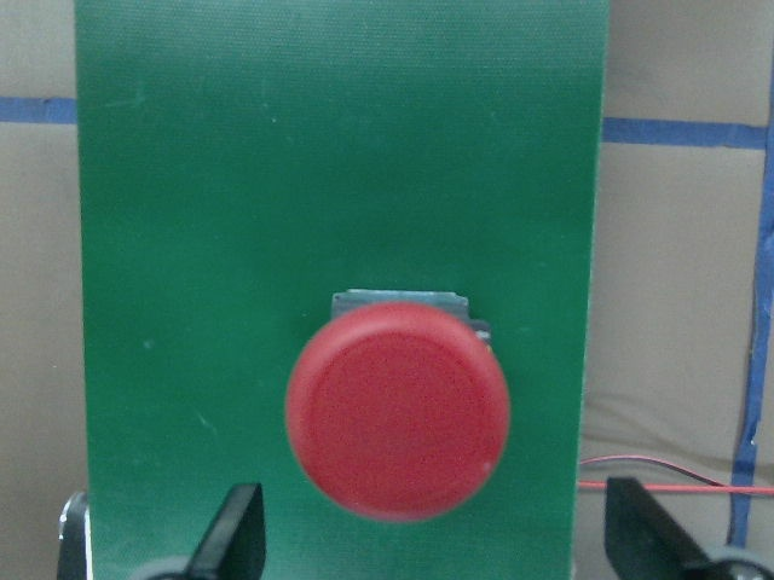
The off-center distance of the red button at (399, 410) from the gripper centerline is 0.9 cm to the left.
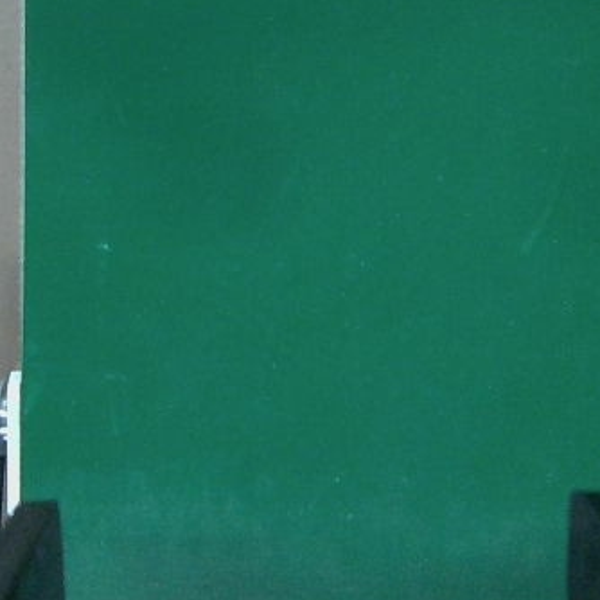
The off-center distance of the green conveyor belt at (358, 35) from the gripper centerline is 1.3 cm to the right.
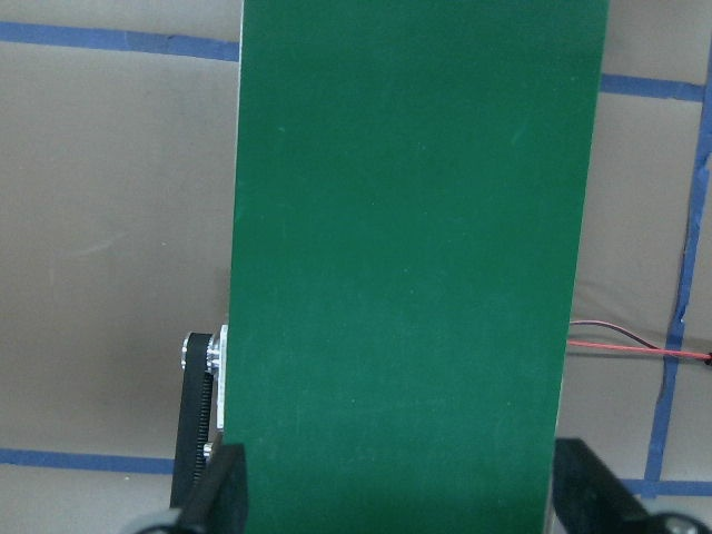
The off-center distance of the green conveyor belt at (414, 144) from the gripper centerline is 1.1 cm to the right.
